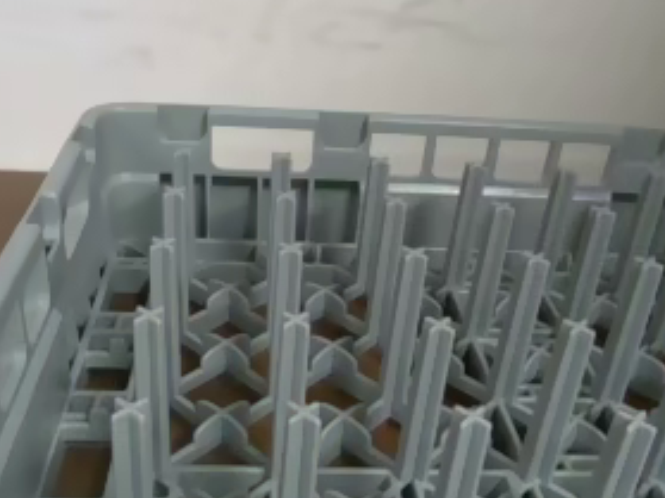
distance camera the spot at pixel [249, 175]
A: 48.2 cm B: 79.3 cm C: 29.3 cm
A
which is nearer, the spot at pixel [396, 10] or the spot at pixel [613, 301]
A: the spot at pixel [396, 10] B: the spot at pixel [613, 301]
B
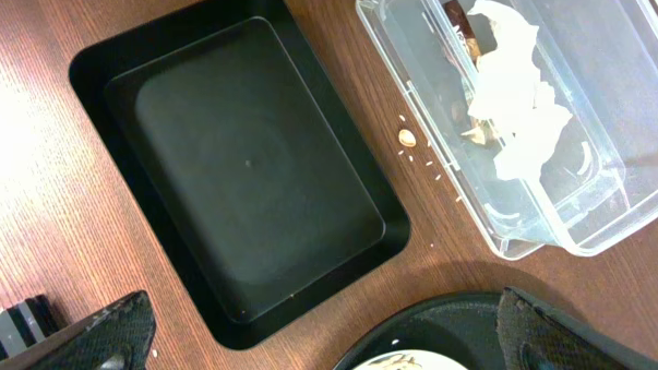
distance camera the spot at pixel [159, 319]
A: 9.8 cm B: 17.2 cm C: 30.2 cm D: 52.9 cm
C
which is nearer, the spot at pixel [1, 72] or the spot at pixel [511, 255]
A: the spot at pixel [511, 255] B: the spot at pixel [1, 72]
B
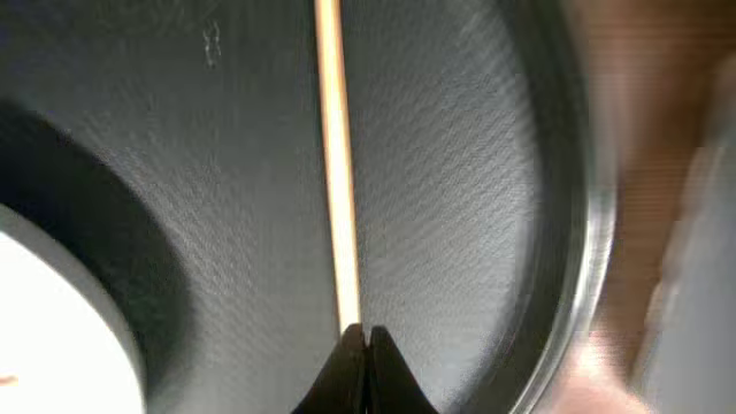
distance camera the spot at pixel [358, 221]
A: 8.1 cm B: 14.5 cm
B
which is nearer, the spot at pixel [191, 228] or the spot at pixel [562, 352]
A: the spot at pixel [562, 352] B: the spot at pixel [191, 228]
B
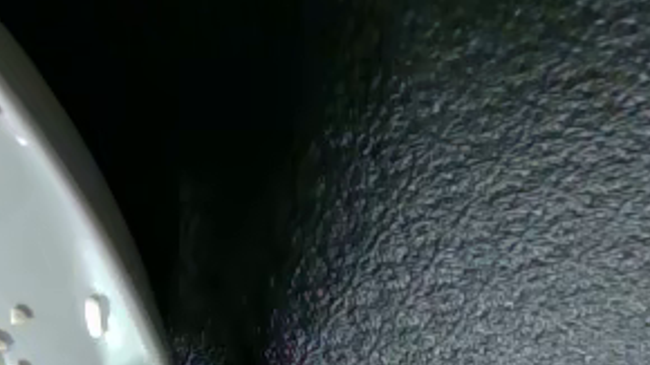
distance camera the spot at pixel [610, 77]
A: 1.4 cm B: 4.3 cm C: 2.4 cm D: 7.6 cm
D
